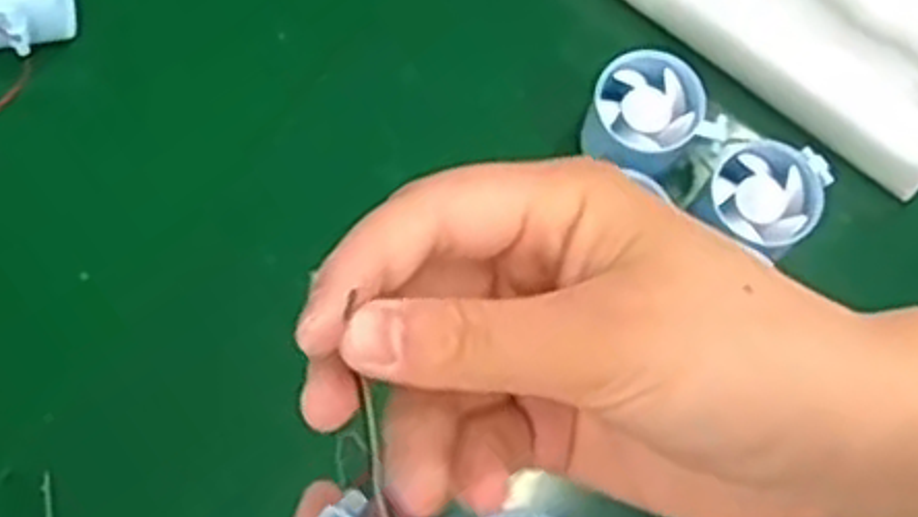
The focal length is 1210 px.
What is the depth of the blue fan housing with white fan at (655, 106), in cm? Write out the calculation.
Edge pixels: (579, 144), (716, 144)
Physical size ≈ 7.0 cm
Apparent size = 716 - 579 = 137 px
Distance from the camera = focal length · physical size / apparent size = 1210 · 7.0 / 137 = 61.8 cm
